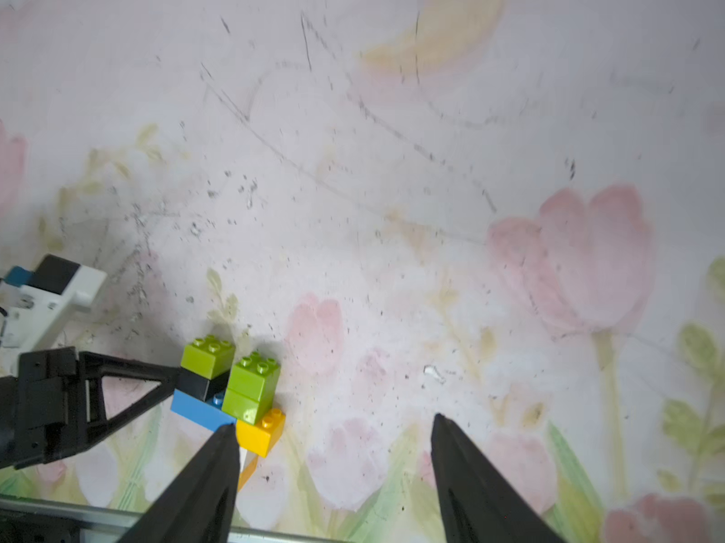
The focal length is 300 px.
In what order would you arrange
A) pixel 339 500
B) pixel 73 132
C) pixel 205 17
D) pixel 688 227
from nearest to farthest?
1. pixel 688 227
2. pixel 339 500
3. pixel 205 17
4. pixel 73 132

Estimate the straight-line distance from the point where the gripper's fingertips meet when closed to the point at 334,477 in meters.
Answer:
0.208

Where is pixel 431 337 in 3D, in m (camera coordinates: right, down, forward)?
(0.054, 0.050, 0.256)

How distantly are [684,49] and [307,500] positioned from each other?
1.414ft

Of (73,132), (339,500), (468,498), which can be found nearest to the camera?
(468,498)

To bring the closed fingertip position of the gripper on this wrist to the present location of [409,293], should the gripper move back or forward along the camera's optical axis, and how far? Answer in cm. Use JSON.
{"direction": "forward", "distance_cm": 16.3}

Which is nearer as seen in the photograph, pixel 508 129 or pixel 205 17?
pixel 508 129

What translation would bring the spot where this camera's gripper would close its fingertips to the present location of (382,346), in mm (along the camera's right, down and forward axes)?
(24, 9, 166)

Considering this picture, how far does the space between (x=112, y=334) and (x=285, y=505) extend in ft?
0.795

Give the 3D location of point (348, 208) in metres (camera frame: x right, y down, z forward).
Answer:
(-0.014, -0.052, 0.266)

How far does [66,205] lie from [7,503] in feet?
1.098

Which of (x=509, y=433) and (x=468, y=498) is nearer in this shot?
(x=468, y=498)

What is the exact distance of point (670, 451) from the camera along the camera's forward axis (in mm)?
233

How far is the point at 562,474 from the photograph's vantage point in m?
0.242

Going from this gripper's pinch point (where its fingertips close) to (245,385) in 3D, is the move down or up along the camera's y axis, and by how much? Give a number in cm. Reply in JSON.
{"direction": "down", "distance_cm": 3.7}

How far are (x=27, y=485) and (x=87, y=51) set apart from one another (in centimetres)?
47.2

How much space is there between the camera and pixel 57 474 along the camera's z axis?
12.32 inches

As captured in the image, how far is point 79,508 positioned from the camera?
0.307 metres

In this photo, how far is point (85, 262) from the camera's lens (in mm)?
309

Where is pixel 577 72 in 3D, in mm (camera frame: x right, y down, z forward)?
(157, -138, 242)

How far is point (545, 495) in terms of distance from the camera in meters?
0.244

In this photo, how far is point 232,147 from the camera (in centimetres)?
28.2

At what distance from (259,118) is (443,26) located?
17.3 centimetres

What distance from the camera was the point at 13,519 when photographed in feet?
1.016

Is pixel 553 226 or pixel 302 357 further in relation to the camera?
pixel 302 357

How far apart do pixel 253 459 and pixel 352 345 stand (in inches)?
5.29

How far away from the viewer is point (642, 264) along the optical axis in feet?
0.773
